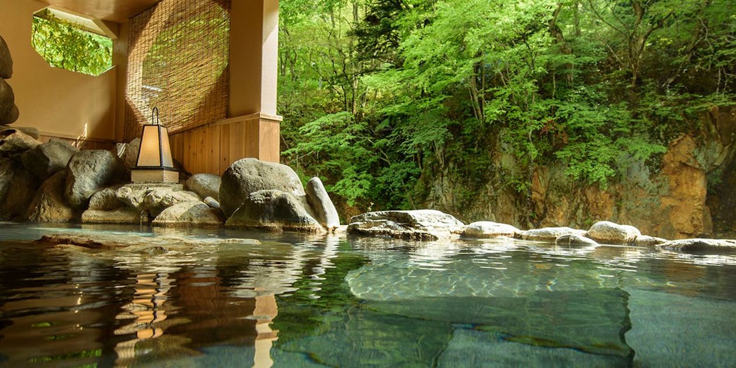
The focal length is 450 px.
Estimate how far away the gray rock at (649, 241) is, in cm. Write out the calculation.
Edges: (634, 240), (667, 240)
Actual size: about 33.8 cm
Apparent size = 667 - 634 = 33 px
Depth = focal length * actual size / apparent size = 450 * 33.8 / 33 = 460.9 cm
